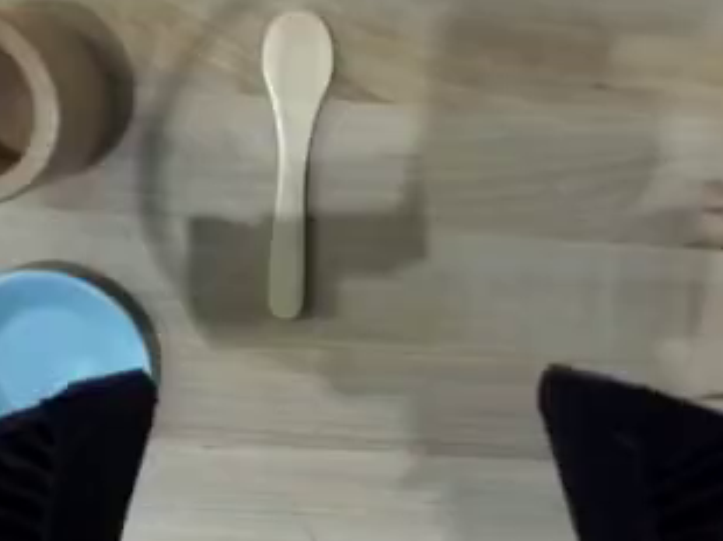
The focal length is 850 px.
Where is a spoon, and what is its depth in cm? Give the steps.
Position in the image: (299, 43)
Endpoints: (298, 12), (298, 315)
Apparent size = 315 - 12 = 303 px
Physical size ~ 10.8 cm
Distance = focal length * physical size / apparent size = 850 * 10.8 / 303 = 30.3 cm
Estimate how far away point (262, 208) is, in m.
0.32
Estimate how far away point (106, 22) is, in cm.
29.6
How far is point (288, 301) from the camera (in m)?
0.32
